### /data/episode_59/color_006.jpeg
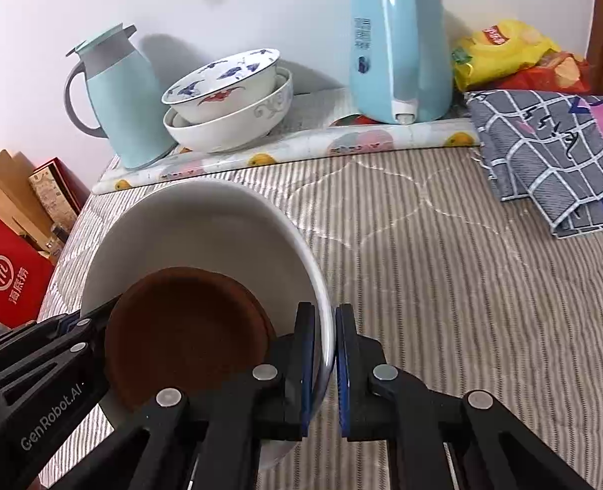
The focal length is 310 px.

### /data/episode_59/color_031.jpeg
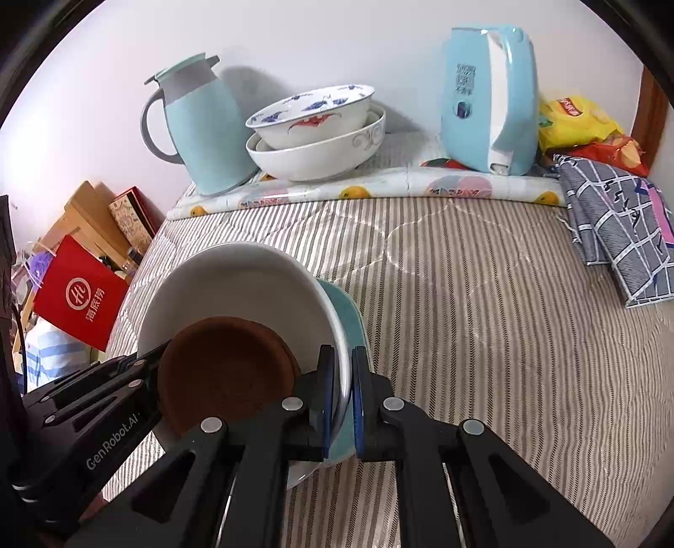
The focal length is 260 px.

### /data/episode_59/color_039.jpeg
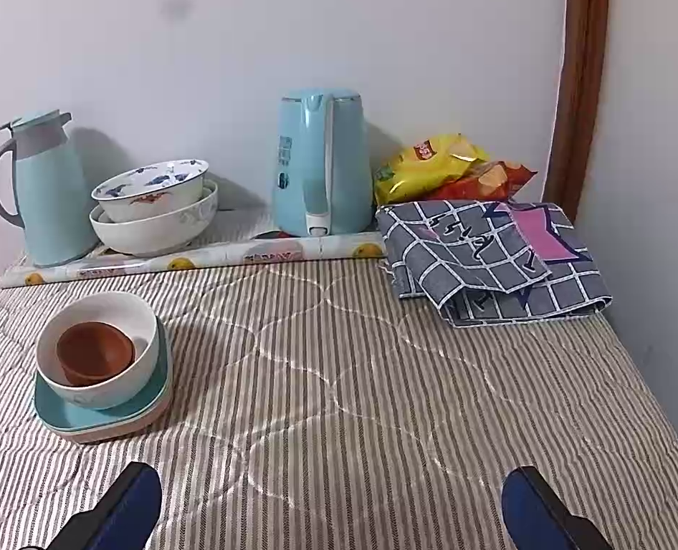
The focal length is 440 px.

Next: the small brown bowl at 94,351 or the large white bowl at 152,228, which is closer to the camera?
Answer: The small brown bowl
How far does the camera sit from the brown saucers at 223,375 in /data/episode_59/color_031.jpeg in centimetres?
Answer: 11.4 centimeters
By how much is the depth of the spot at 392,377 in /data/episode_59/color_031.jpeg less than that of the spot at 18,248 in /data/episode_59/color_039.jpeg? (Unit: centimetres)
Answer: 52.3 centimeters
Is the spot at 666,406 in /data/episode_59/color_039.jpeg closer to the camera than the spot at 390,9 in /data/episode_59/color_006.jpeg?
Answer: No
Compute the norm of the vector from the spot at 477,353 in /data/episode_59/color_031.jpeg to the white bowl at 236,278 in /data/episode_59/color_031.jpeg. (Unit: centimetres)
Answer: 18.5 centimeters
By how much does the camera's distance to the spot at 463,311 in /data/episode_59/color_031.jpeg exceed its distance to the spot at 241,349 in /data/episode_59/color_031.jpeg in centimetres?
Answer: 9.0 centimeters
